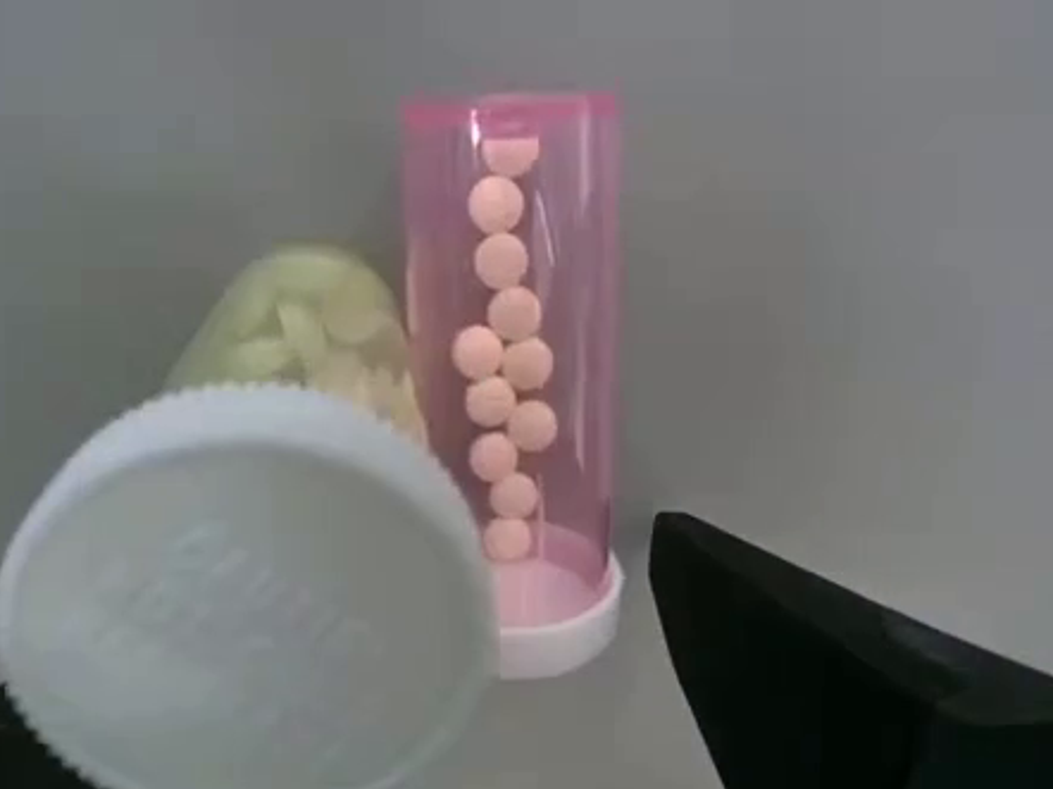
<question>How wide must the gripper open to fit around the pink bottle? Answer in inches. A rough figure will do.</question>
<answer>1</answer>
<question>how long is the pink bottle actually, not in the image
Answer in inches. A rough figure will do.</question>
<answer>3</answer>
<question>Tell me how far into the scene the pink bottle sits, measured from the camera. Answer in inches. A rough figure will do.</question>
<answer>3</answer>
